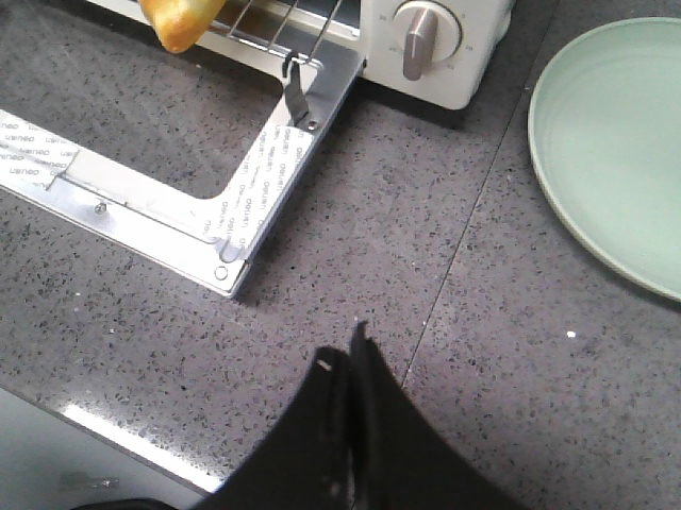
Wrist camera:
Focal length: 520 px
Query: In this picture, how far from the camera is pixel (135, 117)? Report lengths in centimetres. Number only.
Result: 33.7
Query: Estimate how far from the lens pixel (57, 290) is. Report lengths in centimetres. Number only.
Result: 29.0
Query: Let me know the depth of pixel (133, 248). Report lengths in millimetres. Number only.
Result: 264
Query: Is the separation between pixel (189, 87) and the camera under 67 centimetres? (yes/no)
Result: yes
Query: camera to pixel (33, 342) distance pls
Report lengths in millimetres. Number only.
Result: 279
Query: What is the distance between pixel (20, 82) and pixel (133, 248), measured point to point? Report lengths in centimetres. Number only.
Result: 17.2
